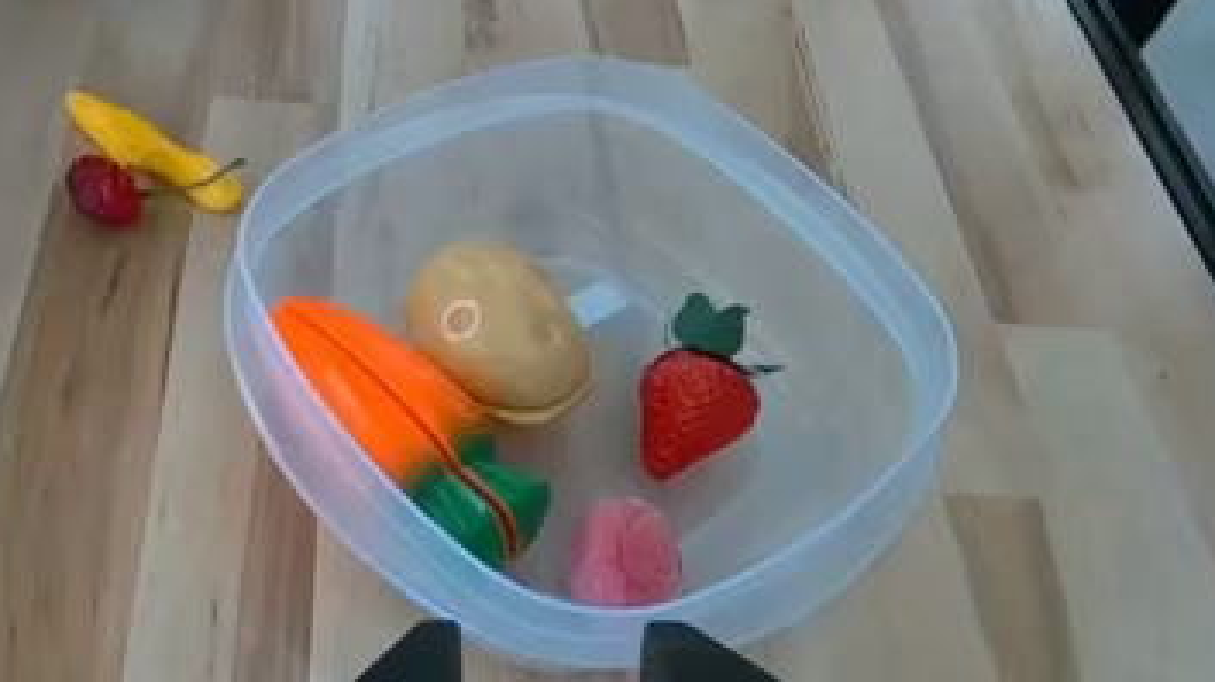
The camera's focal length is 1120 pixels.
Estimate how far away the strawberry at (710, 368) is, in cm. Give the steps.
Actual size ≈ 5.2 cm
Opposite edges: (664, 478), (737, 307)
Size in the image = √((737 - 664)² + (478 - 307)²) = 186 px
Distance = focal length · actual size / size in the image = 1120 · 5.2 / 186 = 31.3 cm
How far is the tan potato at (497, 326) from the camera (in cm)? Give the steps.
Actual size ≈ 5.6 cm
Opposite edges: (430, 258), (573, 402)
Size in the image = √((573 - 430)² + (402 - 258)²) = 203 px
Distance = focal length · actual size / size in the image = 1120 · 5.6 / 203 = 30.9 cm
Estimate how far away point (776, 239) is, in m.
0.337
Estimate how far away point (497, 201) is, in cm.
35.5
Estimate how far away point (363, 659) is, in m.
0.279
